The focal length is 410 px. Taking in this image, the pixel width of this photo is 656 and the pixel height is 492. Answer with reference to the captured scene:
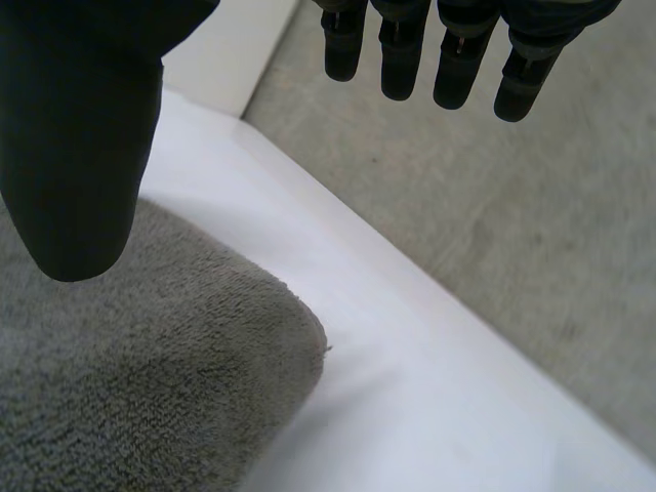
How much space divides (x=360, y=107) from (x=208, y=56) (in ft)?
1.042

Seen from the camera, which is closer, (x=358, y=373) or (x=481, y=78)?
(x=358, y=373)

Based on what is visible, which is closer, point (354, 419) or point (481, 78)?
point (354, 419)

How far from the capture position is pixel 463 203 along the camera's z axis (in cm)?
66.0

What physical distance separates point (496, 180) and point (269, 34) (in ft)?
1.854

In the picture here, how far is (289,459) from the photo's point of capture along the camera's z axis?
224 millimetres

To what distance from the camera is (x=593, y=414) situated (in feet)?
1.814

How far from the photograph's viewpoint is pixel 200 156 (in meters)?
0.553

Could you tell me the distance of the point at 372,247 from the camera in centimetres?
64.0

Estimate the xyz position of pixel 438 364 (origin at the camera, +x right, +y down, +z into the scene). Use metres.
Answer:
(0.117, 0.126, 0.417)

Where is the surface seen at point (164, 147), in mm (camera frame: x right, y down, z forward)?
(-203, -121, 511)

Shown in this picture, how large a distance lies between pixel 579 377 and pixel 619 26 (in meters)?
0.486

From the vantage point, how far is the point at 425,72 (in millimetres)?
697

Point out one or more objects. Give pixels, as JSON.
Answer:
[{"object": "towel", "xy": [132, 378]}]

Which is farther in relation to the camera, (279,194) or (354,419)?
(279,194)

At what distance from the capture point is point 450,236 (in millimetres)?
672

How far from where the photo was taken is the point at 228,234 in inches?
16.12

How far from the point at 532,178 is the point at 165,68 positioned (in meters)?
0.666
